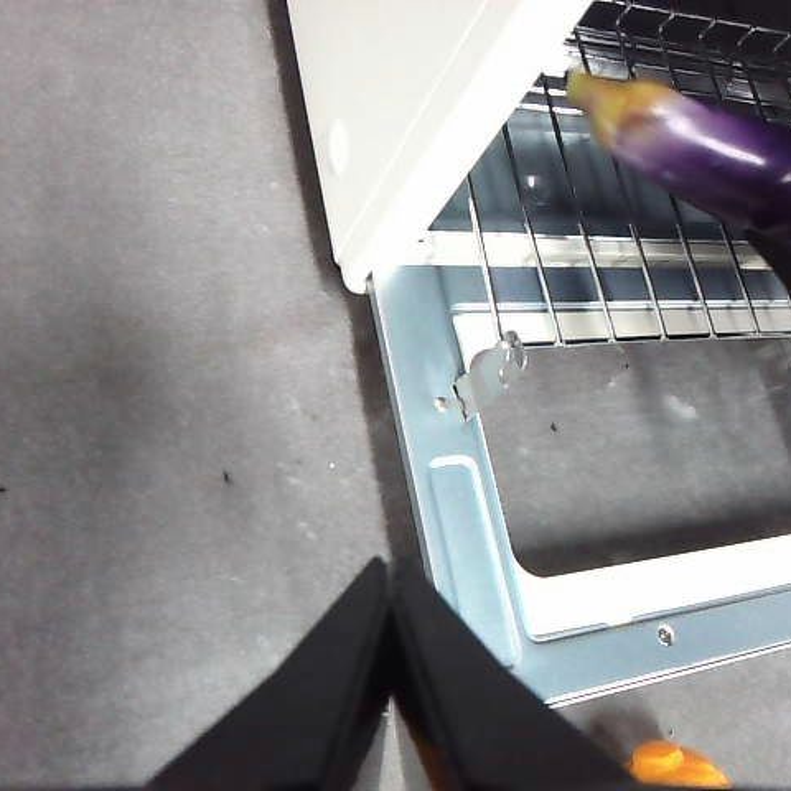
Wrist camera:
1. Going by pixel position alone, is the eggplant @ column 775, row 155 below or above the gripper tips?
above
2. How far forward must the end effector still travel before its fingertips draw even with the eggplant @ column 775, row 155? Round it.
roughly 0.17 m
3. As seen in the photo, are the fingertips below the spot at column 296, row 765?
no
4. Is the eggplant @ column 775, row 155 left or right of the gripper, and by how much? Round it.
0.13 m to the right
